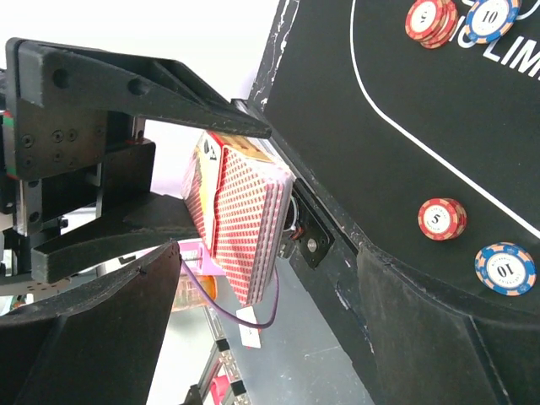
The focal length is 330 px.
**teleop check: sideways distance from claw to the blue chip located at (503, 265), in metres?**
Right 0.191 m.

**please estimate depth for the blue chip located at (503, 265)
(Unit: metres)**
0.266 m.

